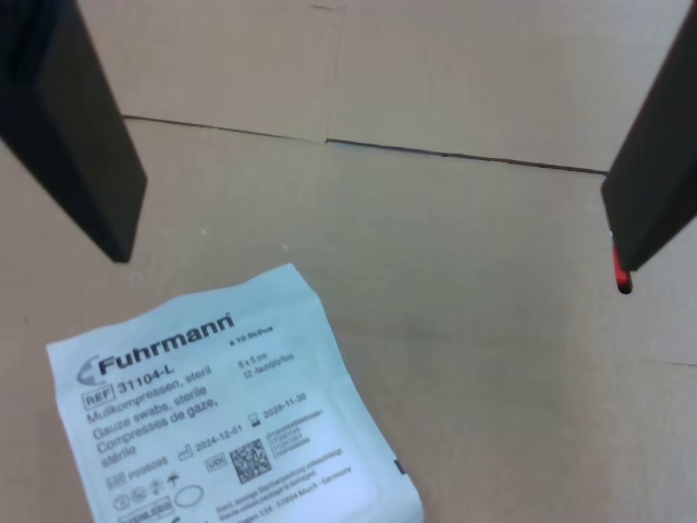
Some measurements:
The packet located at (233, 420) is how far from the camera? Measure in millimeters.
approx. 171 mm

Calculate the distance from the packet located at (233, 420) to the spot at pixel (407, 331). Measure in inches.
approx. 2.7 in

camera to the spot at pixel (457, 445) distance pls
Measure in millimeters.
approx. 200 mm

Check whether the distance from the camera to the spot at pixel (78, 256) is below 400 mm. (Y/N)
Y

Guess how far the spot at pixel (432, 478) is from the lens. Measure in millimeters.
approx. 194 mm

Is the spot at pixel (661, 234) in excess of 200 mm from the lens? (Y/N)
N

